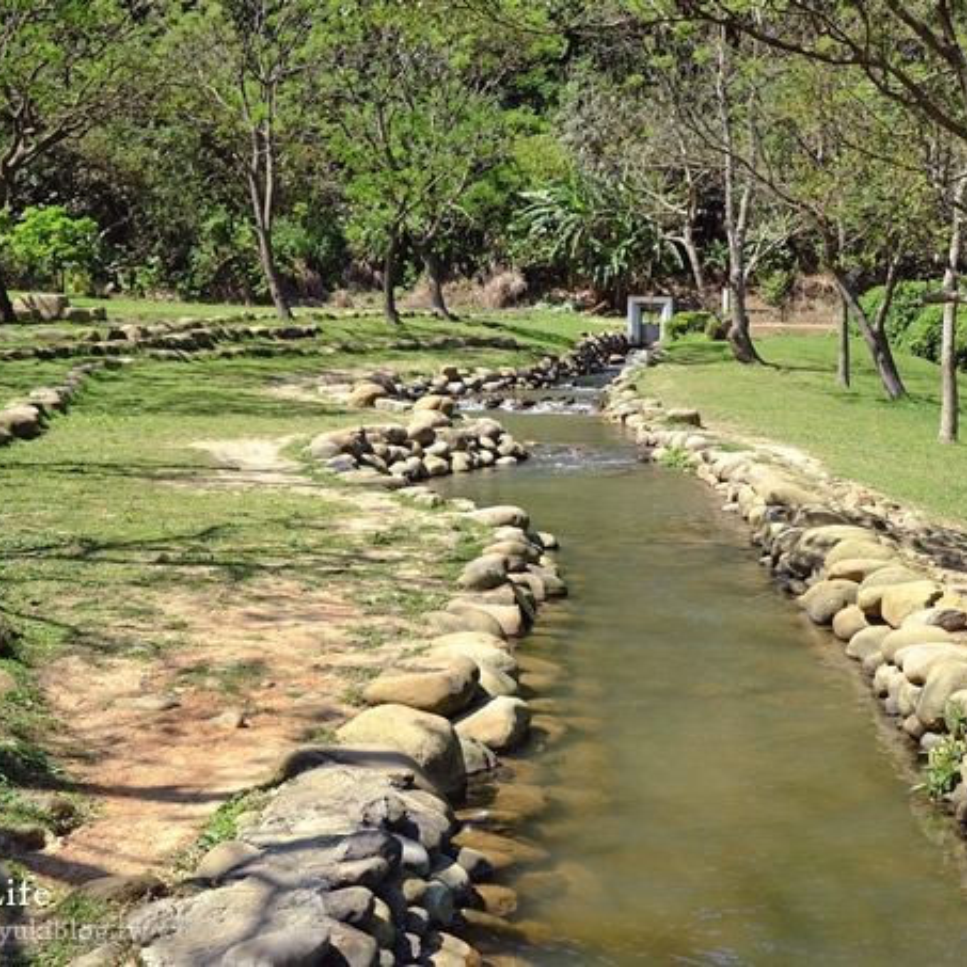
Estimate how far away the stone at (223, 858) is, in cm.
527.7
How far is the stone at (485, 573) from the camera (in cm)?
1072.7
